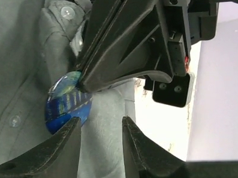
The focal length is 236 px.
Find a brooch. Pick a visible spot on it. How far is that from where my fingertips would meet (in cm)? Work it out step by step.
Where the fingertips would meet: at (100, 123), depth ≈ 14.9 cm
Brooch: at (66, 105), depth ≈ 14.1 cm
Ahead = object depth - fingertip depth = 14.1 - 14.9 = -0.8 cm
Right of the fingertips ≈ -2.0 cm
Down from the fingertips ≈ -1.1 cm
Distance = √(ahead² + right² + down²) = √((-0.8)² + (-2.0)² + (-1.1)²) = 2.4 cm
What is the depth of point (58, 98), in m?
0.139
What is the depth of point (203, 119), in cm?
58.6
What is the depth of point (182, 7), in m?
0.176
